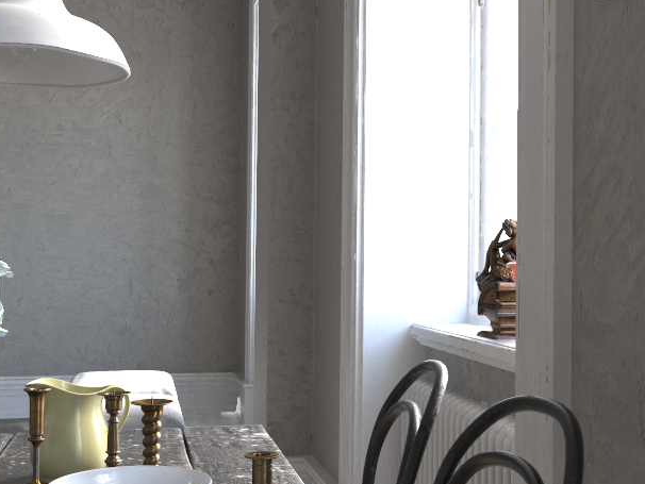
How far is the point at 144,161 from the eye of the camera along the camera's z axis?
22.6ft

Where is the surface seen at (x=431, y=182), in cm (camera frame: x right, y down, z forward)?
(37, -20, 317)

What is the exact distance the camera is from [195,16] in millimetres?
6978

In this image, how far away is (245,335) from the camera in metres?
6.34

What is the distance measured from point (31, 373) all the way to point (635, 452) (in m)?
5.93

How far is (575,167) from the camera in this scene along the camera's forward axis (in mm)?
1588

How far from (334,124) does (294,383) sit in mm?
1117

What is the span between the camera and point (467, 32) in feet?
10.5

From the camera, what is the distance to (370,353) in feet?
10.2

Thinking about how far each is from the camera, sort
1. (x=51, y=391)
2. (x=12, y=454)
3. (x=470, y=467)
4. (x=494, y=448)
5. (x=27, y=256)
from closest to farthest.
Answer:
(x=470, y=467)
(x=51, y=391)
(x=12, y=454)
(x=494, y=448)
(x=27, y=256)

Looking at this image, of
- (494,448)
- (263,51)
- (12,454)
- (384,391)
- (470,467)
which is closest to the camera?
(470,467)

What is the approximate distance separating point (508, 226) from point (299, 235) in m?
1.59

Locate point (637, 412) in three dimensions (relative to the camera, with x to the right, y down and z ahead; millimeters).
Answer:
(468, 254, 1374)

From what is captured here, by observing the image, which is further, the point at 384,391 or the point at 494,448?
the point at 384,391

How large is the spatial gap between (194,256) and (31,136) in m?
1.40

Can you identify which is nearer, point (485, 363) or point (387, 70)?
point (485, 363)

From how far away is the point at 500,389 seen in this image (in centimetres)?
249

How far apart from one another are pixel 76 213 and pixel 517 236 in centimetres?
545

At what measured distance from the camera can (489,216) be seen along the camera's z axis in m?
3.12

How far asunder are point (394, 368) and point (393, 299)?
23 centimetres

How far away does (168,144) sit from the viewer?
6.93 meters

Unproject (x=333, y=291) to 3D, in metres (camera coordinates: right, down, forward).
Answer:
(0.04, 0.19, 3.62)
